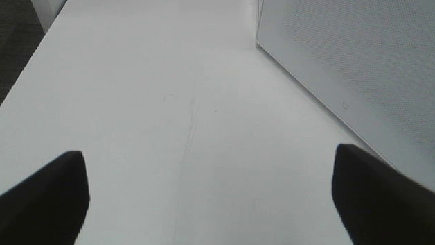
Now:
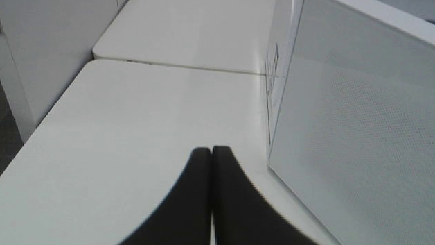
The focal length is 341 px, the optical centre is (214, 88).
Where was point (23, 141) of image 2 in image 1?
[45, 31]
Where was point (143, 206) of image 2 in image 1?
[154, 74]
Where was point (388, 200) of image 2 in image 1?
[345, 49]
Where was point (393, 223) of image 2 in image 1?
[348, 67]
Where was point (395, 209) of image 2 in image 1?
[350, 56]
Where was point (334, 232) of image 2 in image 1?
[306, 88]
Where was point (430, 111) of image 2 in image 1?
out of view
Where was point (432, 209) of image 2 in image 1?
[375, 49]
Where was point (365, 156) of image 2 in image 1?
[329, 17]
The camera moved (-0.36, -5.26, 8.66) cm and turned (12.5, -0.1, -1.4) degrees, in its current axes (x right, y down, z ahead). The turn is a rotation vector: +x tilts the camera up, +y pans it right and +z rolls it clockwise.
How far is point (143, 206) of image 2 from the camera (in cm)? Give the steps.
Match in image 1: (154, 74)
Lens distortion: small
With the camera's turn undone = (154, 74) rotated by (-12.5, 0.1, 1.4) degrees = (153, 148)
Shift in y = 148 − 206 = -58 px
Pixels from centre = 148 − 88 = 60 px
Depth = (focal length × move down − pixels from centre × move ahead) ÷ shift = (341 × (-5.26) − 60 × 8.66) ÷ (-58) = (-1793.66 − 519.6) ÷ (-58) = -2313.26 ÷ (-58) = 39.9 cm
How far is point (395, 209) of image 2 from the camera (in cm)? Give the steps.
Match in image 1: (350, 56)
Lens distortion: small
With the camera's turn undone = (350, 56) rotated by (-12.5, 0.1, 1.4) degrees = (351, 134)
Shift in y = 134 − 209 = -75 px
Pixels from centre = 134 − 88 = 46 px
Depth = (focal length × move down − pixels from centre × move ahead) ÷ shift = (341 × (-5.26) − 46 × 8.66) ÷ (-75) = (-1793.66 − 398.36) ÷ (-75) = -2192.02 ÷ (-75) = 29.2 cm
